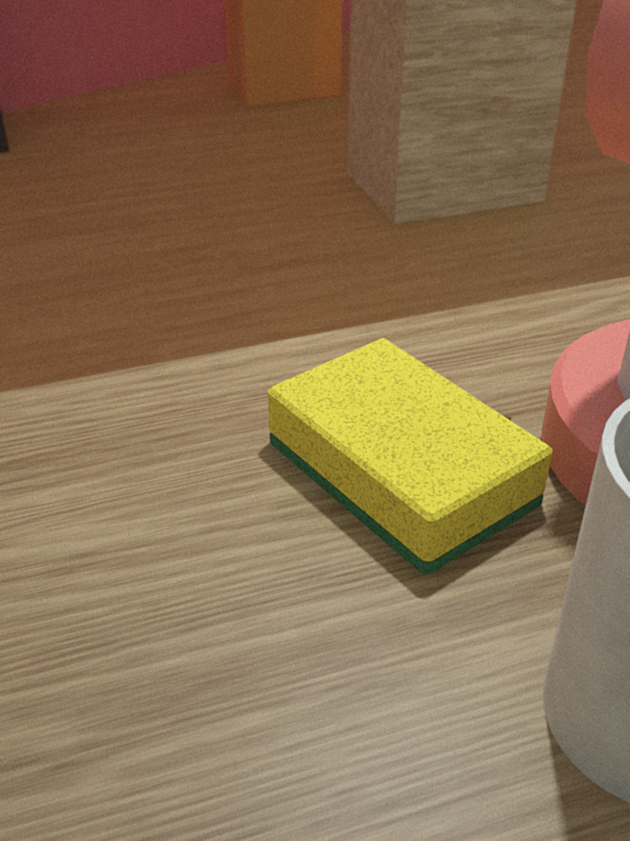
**Question:** how wide the sponge located at column 408, row 452 is? Give it in cm. Return JSON.
**Answer:** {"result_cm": 7.2}

**Question:** Give an estimate of the overall length of the sponge located at column 408, row 452. Give it in cm. Return JSON.
**Answer:** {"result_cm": 10.7}

**Question:** Distance of the sponge located at column 408, row 452 from the lens? Give it in cm. Return JSON.
**Answer:** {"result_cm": 36.9}

